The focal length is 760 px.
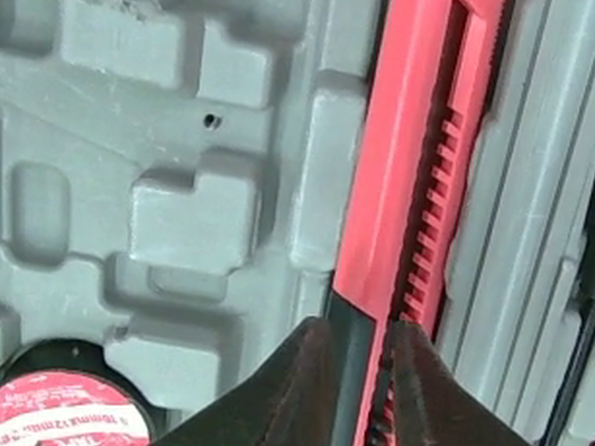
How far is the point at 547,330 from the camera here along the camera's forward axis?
158mm

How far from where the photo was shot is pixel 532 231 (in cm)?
15.2

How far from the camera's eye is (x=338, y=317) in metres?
0.170

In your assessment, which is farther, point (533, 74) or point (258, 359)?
point (258, 359)

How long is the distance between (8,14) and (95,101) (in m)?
0.025

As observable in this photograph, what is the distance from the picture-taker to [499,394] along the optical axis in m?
0.171

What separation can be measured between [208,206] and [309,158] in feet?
0.080

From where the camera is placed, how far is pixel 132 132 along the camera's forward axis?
0.170 metres

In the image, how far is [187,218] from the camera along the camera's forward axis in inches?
6.58

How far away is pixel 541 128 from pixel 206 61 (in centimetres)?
6.8

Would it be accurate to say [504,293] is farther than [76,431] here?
No

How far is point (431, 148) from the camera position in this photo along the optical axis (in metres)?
0.159

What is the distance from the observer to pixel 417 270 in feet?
0.548

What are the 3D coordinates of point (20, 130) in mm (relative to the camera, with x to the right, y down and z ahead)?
(-60, -20, 174)

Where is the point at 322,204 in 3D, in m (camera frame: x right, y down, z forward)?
(0.006, -0.004, 0.164)

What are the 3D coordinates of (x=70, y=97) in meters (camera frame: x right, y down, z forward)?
(-0.048, -0.027, 0.169)

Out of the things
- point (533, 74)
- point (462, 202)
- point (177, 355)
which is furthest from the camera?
point (177, 355)

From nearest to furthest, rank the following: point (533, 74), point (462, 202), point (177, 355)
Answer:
point (533, 74)
point (462, 202)
point (177, 355)

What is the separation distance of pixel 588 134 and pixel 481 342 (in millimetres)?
51

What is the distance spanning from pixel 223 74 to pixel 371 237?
46 mm

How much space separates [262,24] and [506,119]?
55 millimetres

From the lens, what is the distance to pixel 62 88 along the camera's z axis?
0.168 meters
